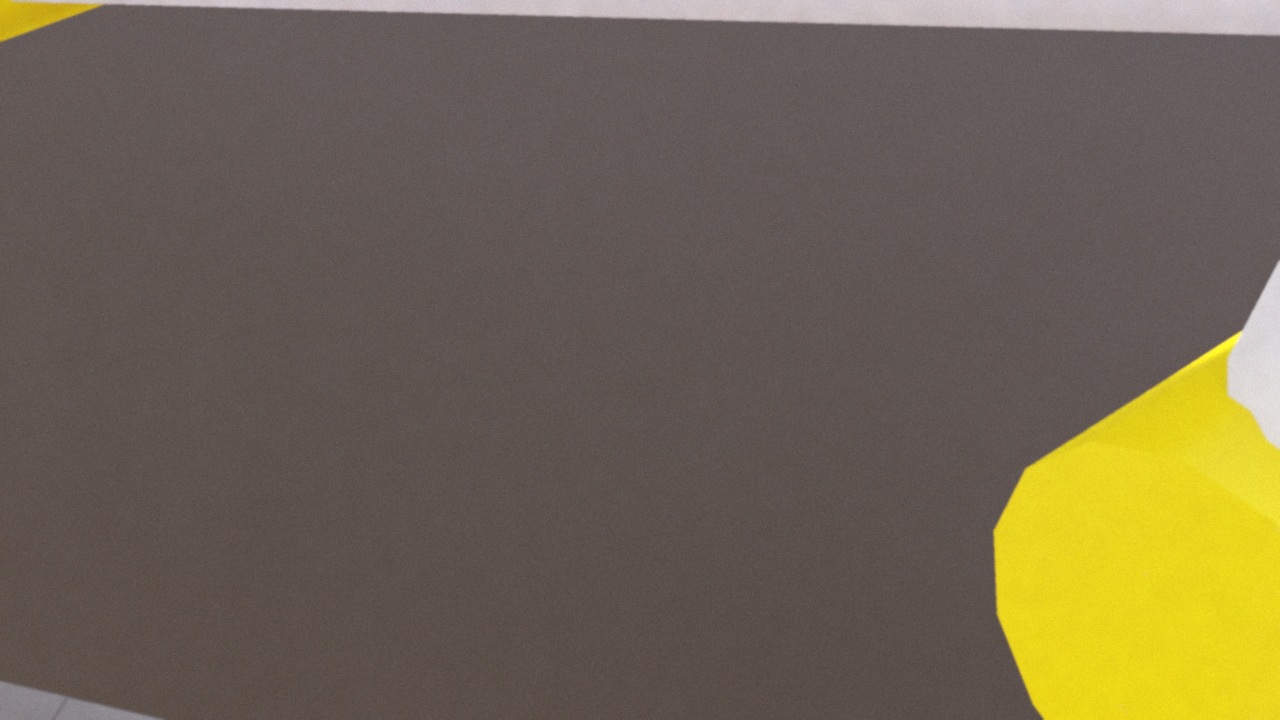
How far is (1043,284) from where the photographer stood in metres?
0.666

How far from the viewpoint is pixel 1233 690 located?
28.1cm

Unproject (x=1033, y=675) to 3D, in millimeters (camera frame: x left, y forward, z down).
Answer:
(-55, 312, 44)

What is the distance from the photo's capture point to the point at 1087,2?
244mm

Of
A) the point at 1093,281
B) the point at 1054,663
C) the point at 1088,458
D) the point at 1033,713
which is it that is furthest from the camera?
the point at 1033,713

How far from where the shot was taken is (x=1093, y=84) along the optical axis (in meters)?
0.621

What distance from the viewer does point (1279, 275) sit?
27.7cm

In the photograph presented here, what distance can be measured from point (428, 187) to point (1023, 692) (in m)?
0.271

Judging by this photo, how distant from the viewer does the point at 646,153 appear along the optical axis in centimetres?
67.6

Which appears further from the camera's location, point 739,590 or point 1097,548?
point 739,590

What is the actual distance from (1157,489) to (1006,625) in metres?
0.043

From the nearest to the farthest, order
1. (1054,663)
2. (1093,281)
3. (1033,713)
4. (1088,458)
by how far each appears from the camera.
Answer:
(1088,458) < (1054,663) < (1093,281) < (1033,713)

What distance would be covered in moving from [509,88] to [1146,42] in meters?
0.190

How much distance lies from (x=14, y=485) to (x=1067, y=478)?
0.635m

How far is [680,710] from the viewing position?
0.827 m

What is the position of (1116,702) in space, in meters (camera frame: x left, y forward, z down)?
(-0.064, 0.300, 0.046)

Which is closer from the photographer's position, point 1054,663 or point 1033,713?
point 1054,663

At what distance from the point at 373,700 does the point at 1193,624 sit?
0.624 meters

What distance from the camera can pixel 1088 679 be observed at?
0.303 m

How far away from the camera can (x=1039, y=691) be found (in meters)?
0.312

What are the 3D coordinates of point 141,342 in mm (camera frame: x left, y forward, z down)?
(175, 784, -6)

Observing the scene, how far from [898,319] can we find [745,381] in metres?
0.059
